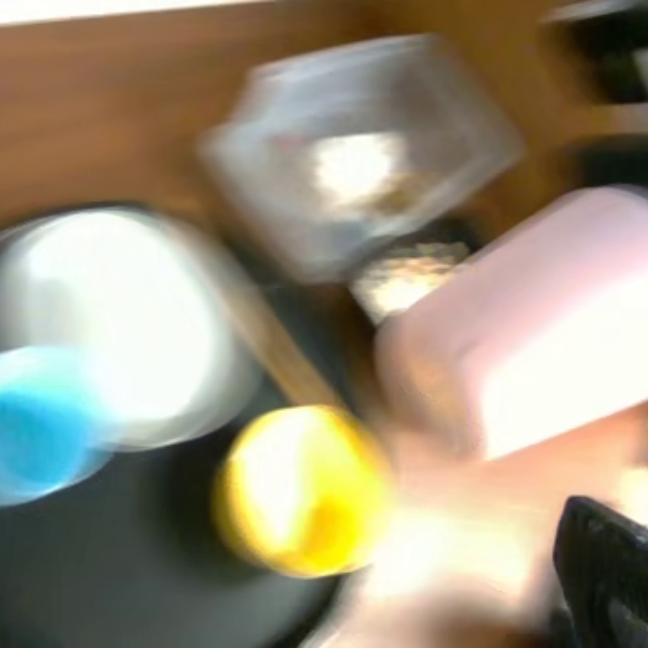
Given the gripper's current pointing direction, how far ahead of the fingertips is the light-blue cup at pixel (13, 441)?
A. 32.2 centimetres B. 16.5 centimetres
B.

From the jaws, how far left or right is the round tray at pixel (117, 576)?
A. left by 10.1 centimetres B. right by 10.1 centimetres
A.

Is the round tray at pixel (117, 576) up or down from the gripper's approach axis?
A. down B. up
A.

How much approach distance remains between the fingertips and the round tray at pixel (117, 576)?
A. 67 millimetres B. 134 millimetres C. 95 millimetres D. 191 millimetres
D.

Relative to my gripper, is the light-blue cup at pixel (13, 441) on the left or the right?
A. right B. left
B.

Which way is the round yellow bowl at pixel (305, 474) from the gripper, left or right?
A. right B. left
A.

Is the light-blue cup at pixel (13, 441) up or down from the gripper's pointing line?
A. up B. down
B.

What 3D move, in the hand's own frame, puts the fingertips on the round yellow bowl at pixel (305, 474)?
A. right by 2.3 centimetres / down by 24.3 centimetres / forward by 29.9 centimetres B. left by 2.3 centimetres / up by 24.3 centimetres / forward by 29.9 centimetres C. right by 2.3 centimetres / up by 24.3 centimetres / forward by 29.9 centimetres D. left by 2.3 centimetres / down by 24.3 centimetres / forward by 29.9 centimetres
A.

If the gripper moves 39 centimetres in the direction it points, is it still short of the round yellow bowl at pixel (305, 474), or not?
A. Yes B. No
B.

